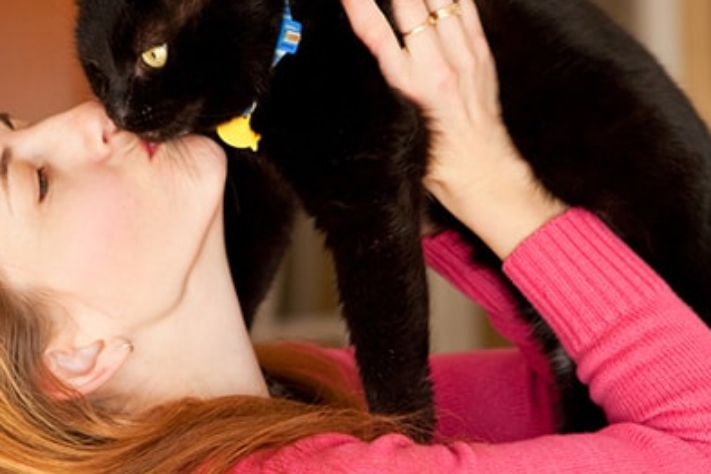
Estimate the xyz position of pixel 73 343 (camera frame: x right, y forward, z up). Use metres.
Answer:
(-0.19, 1.03, -0.07)

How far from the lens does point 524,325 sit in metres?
1.18

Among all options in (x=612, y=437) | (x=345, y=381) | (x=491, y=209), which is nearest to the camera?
(x=612, y=437)

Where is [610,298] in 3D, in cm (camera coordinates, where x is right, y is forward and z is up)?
(16, 95, -4)

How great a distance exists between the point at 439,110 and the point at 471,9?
0.26 ft

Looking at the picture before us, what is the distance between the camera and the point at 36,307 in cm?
102

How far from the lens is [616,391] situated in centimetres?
93

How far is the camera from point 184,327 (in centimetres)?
107

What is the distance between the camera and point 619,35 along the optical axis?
1.24 metres

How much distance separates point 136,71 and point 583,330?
497 mm

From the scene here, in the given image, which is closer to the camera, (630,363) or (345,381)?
(630,363)

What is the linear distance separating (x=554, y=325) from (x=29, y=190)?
1.19ft

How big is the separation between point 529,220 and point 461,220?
0.36ft

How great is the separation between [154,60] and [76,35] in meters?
0.11

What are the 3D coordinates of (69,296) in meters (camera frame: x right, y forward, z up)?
(-0.19, 1.03, -0.04)

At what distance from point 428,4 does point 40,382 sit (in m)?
0.39

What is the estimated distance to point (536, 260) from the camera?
99 cm

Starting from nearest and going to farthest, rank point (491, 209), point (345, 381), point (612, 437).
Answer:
point (612, 437) → point (491, 209) → point (345, 381)

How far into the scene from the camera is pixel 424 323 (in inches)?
46.0

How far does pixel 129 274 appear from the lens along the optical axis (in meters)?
1.02

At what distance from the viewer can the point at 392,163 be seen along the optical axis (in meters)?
1.15

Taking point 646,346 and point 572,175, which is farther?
point 572,175

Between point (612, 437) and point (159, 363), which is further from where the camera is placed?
point (159, 363)
